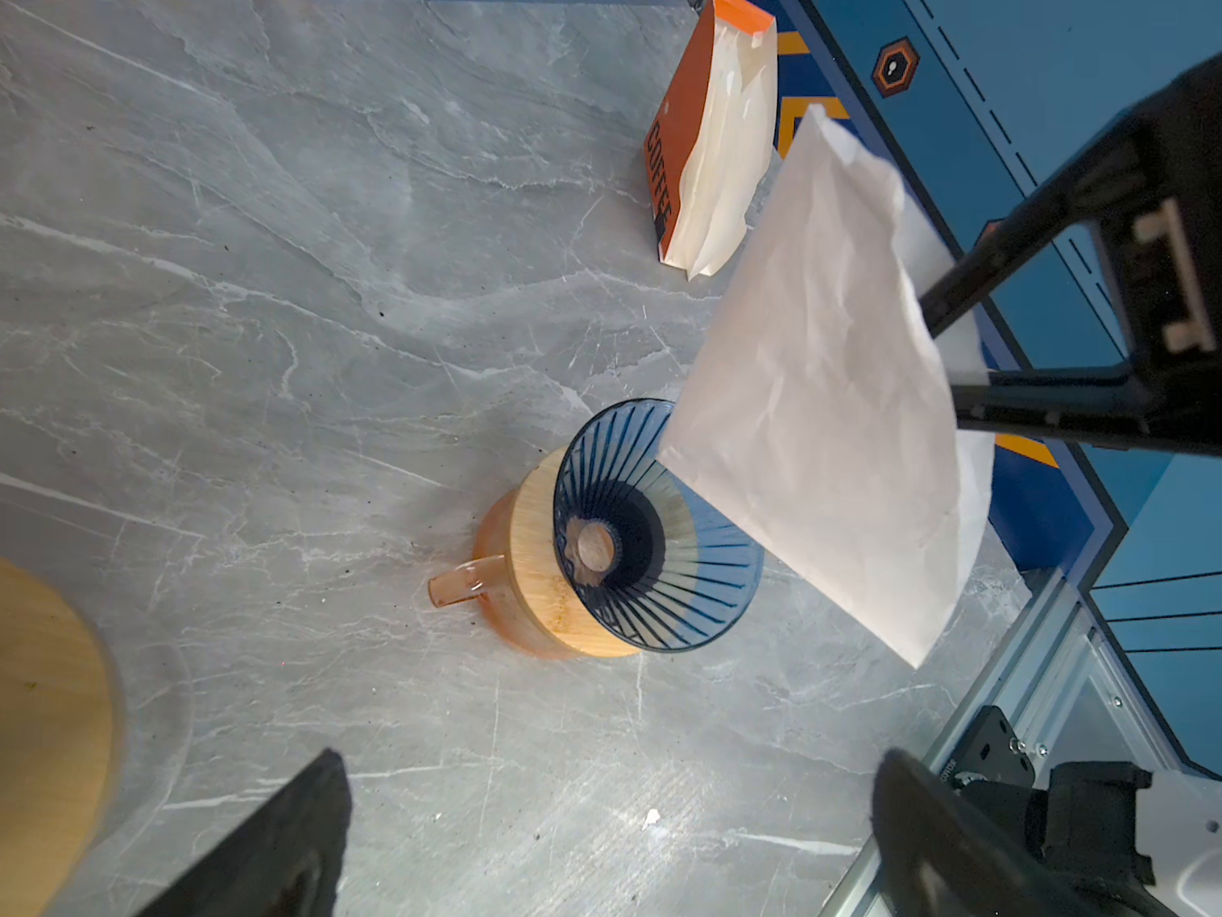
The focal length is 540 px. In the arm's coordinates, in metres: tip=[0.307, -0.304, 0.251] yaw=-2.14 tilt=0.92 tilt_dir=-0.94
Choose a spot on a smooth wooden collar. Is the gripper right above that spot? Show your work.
Smooth wooden collar: pixel (532, 549)
Spot straight below the gripper: (423, 729)
Offset right in the image ≈ 0.026 m
Offset up in the image ≈ 0.072 m
Image right, in the arm's axes = (cos(yaw), sin(yaw)) = (cos(-2.14), sin(-2.14)) = (-0.539, -0.842)
Image up, in the arm's axes = (-sin(yaw), cos(yaw)) = (0.842, -0.539)
Move = offset right × image right + offset up × image up = 0.026 × (-0.539, -0.842) + 0.072 × (0.842, -0.539) = (0.047, -0.061) m
Target = tip + move = (0.307, -0.304) + (0.047, -0.061) = (0.354, -0.365) m
Distance to move = √(0.047² + (-0.061)²) = 0.077 m
Lined up (within 0.02 m)? 0.077 ≥ 0.02, so no
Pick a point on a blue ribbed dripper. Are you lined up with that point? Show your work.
Blue ribbed dripper: pixel (648, 537)
Spot straight below the gripper: (423, 729)
Offset right in the image ≈ 0.086 m
Offset up in the image ≈ 0.085 m
Image right, in the arm's axes = (cos(yaw), sin(yaw)) = (cos(-2.14), sin(-2.14)) = (-0.539, -0.842)
Image up, in the arm's axes = (-sin(yaw), cos(yaw)) = (0.842, -0.539)
Move = offset right × image right + offset up × image up = 0.086 × (-0.539, -0.842) + 0.085 × (0.842, -0.539) = (0.025, -0.118) m
Target = tip + move = (0.307, -0.304) + (0.025, -0.118) = (0.332, -0.422) m
Distance to move = √(0.025² + (-0.118)²) = 0.121 m
Lined up (within 0.02 m)? 0.121 ≥ 0.02, so no
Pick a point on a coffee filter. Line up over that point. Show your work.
Coffee filter: pixel (825, 377)
Spot straight below the gripper: (423, 729)
Offset right in the image ≈ 0.059 m
Offset up in the image ≈ 0.086 m
Image right, in the arm's axes = (cos(yaw), sin(yaw)) = (cos(-2.14), sin(-2.14)) = (-0.539, -0.842)
Image up, in the arm's axes = (-sin(yaw), cos(yaw)) = (0.842, -0.539)
Move = offset right × image right + offset up × image up = 0.059 × (-0.539, -0.842) + 0.086 × (0.842, -0.539) = (0.041, -0.096) m
Target = tip + move = (0.307, -0.304) + (0.041, -0.096) = (0.348, -0.400) m
Distance to move = √(0.041² + (-0.096)²) = 0.104 m
Lined up already (within 0.02 m)? 0.104 ≥ 0.02, so no
